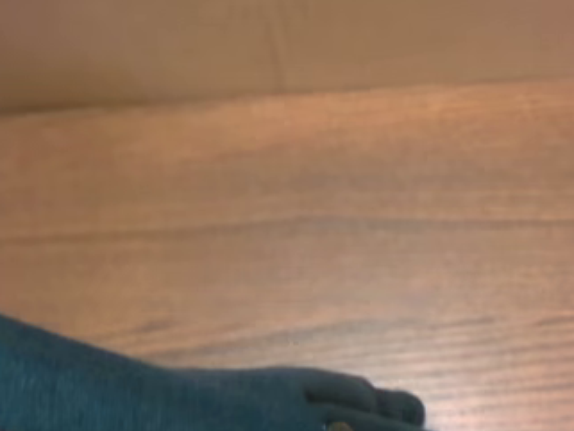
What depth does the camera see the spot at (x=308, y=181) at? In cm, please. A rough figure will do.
About 54 cm
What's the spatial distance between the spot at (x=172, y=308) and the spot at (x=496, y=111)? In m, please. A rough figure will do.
About 0.35 m
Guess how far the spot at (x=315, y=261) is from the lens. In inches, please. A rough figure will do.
About 19 in
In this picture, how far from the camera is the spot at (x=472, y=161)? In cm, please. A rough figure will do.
About 53 cm
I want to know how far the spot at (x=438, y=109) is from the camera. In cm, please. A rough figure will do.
About 57 cm
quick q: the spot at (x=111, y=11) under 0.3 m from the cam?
No
